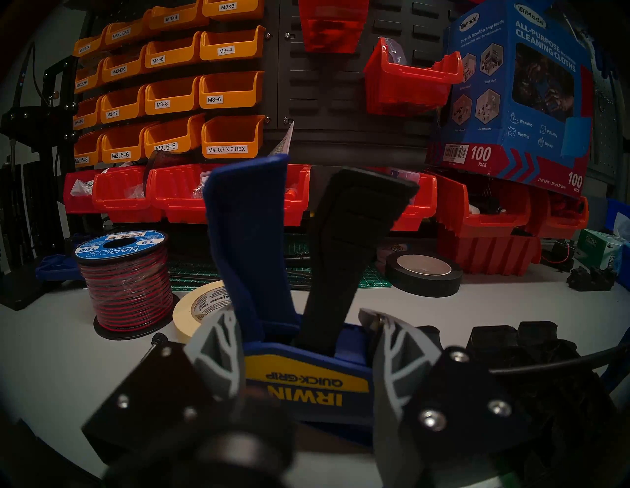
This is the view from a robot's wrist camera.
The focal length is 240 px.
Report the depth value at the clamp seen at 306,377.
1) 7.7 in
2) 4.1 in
2
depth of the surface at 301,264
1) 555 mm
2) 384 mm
2
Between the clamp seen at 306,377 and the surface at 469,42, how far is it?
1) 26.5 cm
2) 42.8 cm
2
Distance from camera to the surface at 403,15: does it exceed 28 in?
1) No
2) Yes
1
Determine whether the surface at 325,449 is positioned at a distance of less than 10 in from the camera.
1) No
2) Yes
2
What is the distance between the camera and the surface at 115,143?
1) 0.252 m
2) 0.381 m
2
